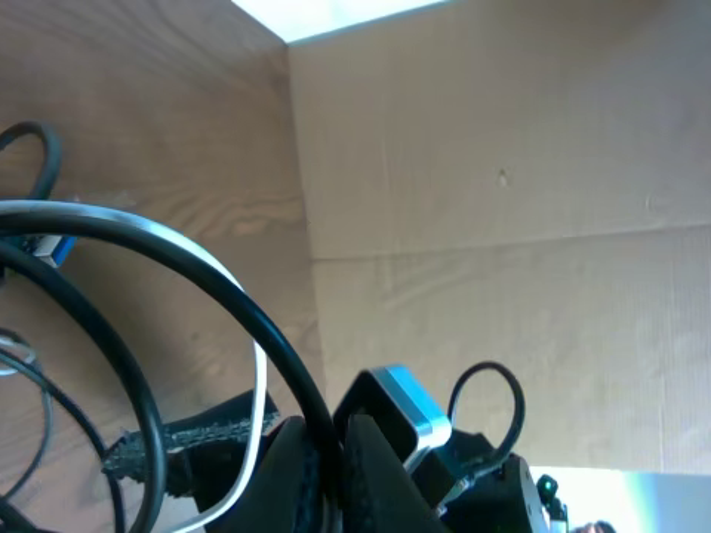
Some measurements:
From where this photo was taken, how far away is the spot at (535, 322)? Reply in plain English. The distance between the lens and the spot at (535, 322) is 0.816 m.
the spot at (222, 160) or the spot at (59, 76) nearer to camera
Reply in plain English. In the depth comparison of the spot at (222, 160) and the spot at (59, 76), the closer one is the spot at (59, 76).
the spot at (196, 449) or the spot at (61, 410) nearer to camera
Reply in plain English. Of the spot at (196, 449) and the spot at (61, 410), the shallower in depth is the spot at (196, 449).
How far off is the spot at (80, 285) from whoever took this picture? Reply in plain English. From the viewpoint of this photo, the spot at (80, 285) is 0.414 m away.
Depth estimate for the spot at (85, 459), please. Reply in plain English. In camera coordinates, the spot at (85, 459) has a depth of 0.404 m.
